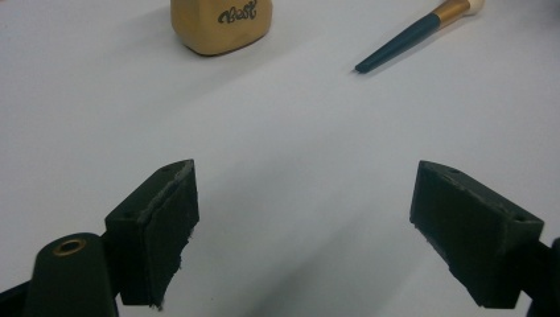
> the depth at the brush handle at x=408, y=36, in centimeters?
It's 24.3 centimeters away.
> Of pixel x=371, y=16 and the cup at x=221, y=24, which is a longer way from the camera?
That would be pixel x=371, y=16.
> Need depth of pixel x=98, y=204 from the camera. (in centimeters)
Depth: 16.4 centimeters.
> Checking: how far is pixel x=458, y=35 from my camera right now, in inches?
Around 10.5 inches.
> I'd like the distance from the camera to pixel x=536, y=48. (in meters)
Estimated at 0.257 meters.
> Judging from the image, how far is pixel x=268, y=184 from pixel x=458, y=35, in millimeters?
They're about 237 millimeters apart.
